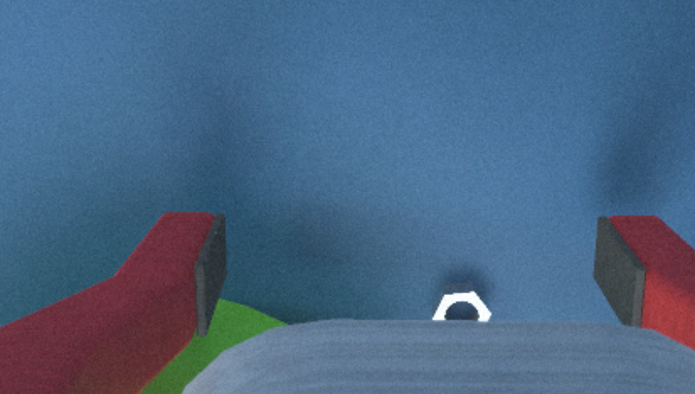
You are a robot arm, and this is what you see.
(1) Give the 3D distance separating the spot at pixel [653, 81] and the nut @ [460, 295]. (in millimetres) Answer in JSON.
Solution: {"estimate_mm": 53}
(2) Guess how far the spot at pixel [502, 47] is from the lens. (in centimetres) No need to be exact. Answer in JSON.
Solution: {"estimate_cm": 17}
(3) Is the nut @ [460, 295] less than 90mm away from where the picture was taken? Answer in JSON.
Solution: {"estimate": false}
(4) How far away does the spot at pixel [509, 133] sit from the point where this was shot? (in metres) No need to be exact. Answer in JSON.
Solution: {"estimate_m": 0.18}
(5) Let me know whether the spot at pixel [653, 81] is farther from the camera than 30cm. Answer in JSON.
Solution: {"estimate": false}
